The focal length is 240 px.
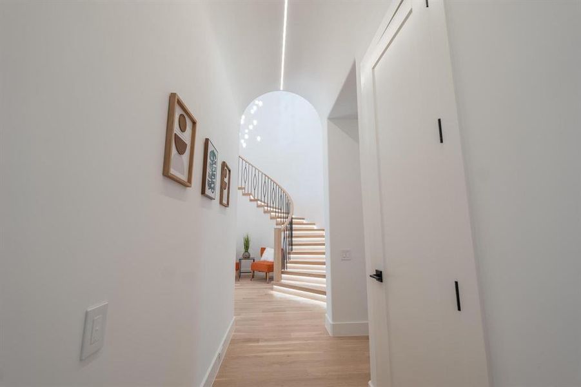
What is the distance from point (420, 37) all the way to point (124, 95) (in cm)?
134

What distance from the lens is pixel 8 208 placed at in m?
0.45

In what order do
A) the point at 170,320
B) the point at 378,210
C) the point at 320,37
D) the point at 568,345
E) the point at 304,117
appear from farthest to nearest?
the point at 304,117, the point at 320,37, the point at 378,210, the point at 170,320, the point at 568,345

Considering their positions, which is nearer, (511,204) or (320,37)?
(511,204)

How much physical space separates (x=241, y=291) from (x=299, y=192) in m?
3.80

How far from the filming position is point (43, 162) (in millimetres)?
518

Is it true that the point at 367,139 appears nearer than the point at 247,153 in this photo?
Yes

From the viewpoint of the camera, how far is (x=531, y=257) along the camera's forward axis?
0.68 m

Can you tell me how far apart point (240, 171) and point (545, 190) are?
7452mm

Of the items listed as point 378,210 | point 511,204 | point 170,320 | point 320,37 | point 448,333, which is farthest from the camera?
point 320,37

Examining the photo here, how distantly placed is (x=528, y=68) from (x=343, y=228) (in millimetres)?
2501

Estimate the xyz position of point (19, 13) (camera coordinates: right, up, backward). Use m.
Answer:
(-0.54, 0.36, -0.48)

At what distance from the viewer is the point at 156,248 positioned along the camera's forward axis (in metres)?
1.04

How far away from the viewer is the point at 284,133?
8.29m

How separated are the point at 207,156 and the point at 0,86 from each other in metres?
1.29

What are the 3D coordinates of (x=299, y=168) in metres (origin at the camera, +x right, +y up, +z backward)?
(0.30, 0.83, -7.98)

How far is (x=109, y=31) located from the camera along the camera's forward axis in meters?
0.72

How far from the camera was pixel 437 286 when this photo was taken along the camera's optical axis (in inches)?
42.3

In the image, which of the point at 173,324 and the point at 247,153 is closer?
the point at 173,324

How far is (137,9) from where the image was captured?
0.88 meters

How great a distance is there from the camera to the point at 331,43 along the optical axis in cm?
230

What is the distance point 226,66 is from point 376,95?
1.55m

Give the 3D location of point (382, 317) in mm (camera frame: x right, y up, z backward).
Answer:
(597, -805, -1549)
